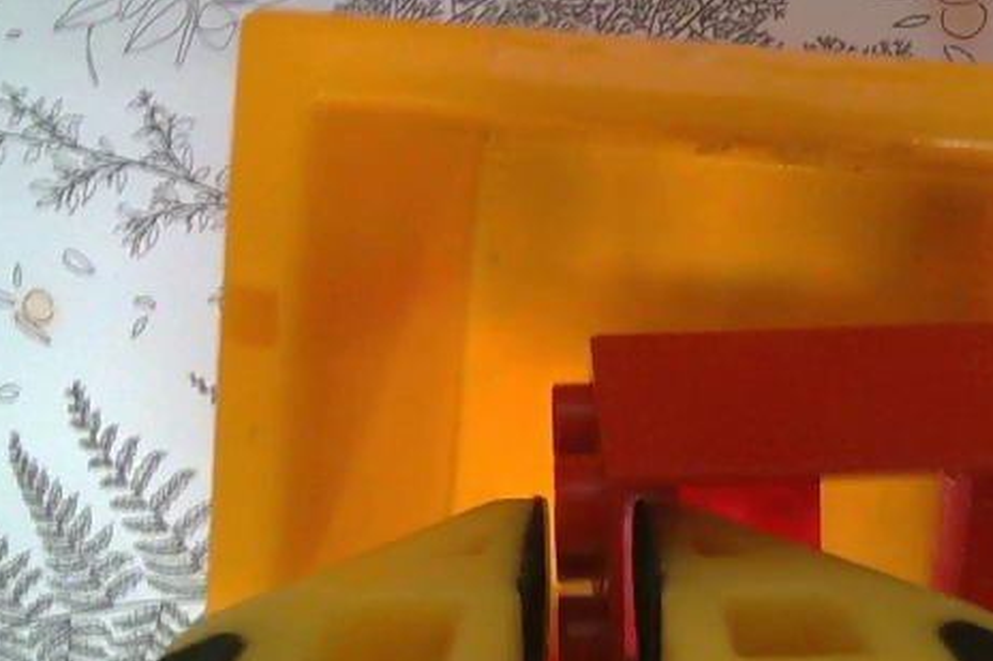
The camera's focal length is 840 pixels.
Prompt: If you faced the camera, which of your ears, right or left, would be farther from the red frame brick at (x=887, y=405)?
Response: Right

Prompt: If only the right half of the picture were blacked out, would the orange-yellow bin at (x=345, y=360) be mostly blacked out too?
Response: No

